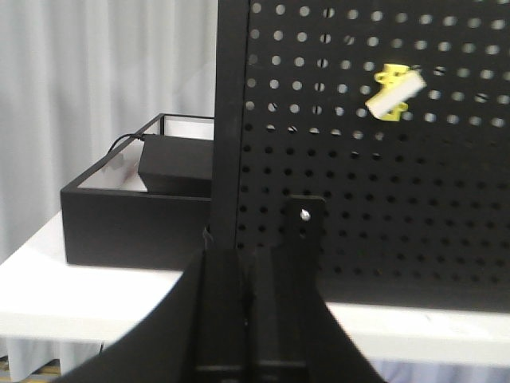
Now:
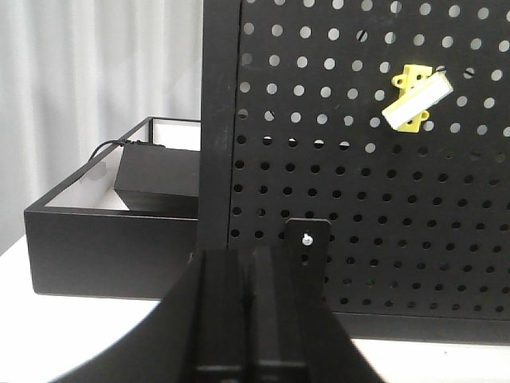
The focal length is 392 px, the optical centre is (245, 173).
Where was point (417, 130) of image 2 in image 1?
[397, 119]
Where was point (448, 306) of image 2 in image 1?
[429, 275]
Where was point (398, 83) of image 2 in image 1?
[379, 79]
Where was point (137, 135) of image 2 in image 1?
[151, 129]
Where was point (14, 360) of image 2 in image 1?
[53, 316]
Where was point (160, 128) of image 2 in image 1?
[171, 124]
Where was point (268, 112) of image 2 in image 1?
[270, 104]
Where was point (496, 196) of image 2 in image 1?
[468, 177]
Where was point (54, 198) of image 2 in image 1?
[84, 181]
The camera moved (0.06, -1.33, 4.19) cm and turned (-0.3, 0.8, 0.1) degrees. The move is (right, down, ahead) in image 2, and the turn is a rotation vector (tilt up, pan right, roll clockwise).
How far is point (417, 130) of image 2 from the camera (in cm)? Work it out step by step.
In image 1: (397, 119)
Lens distortion: small
Without the rotation = (397, 119) rotated by (0.3, -0.8, -0.1) degrees = (391, 117)
Disparity in x = 391 − 417 = -26 px
Pixels from centre = 391 − 245 = 146 px
Depth = (focal length × move right − pixels from centre × move ahead) / disparity = (392 × 0.06 − 146 × 4.19) / (-26) = (23.52 − 611.74) / (-26) = -588.22 / (-26) = 22.6 cm
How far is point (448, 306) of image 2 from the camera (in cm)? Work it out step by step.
In image 1: (429, 275)
Lens distortion: small
Without the rotation = (429, 275) rotated by (0.3, -0.8, -0.1) degrees = (422, 272)
Disparity in y = 272 − 306 = -34 px
Pixels from centre = 272 − 173 = 99 px
Depth = (focal length × move down − pixels from centre × move ahead) / disparity = (392 × (-1.33) − 99 × 4.19) / (-34) = (-521.36 − 414.81) / (-34) = -936.17 / (-34) = 27.5 cm
